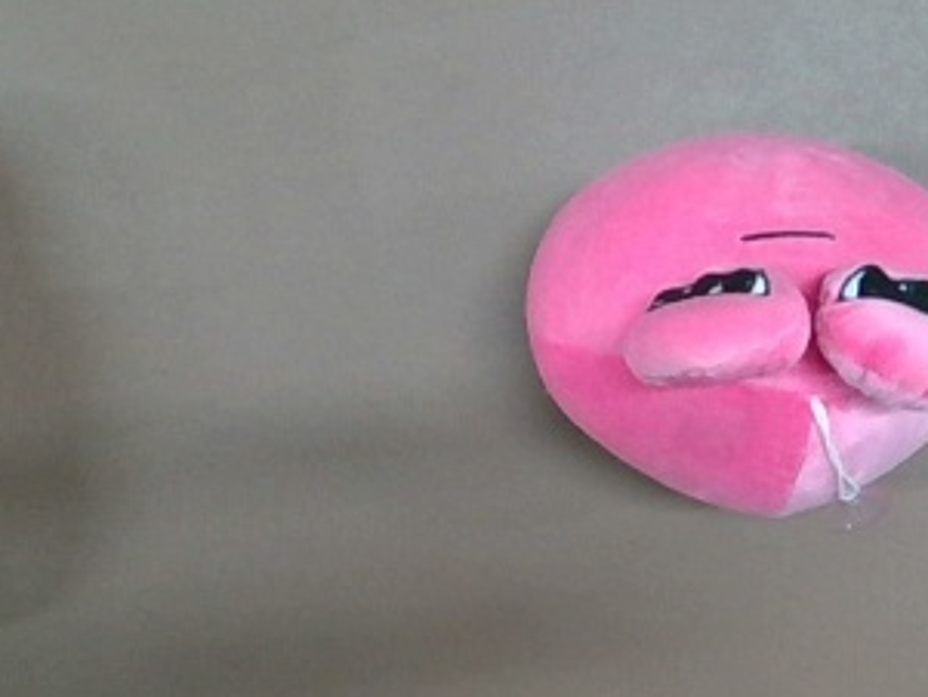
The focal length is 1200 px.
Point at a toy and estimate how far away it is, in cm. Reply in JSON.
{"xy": [753, 309], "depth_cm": 38.0}
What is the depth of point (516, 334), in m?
0.568
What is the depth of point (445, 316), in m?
0.567
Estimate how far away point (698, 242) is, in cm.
44.2
